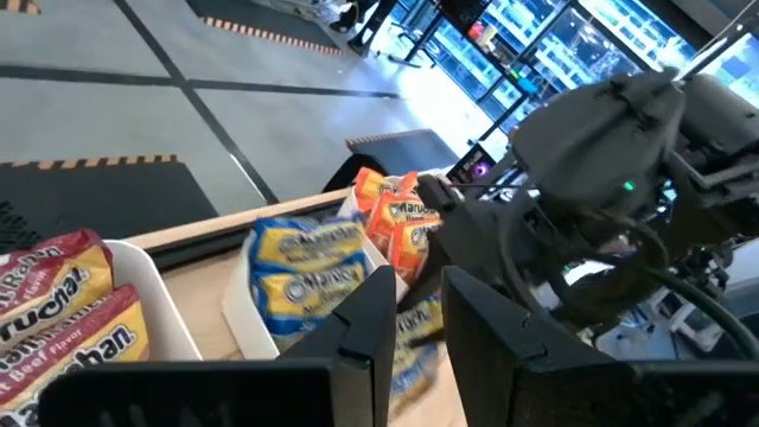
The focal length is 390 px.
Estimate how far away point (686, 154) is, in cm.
22.9
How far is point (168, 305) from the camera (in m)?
0.258
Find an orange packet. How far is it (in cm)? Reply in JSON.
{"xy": [409, 243], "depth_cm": 47.8}
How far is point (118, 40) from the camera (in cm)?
183.0
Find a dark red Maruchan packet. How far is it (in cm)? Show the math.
Position in the image: (56, 276)
Opposite edges: (37, 246), (61, 319)
Size in the image = √((61 - 37)² + (319 - 246)²) = 77 px
True size ≈ 4.3 cm
Distance = focal length · true size / size in the image = 390 · 4.3 / 77 = 21.8 cm
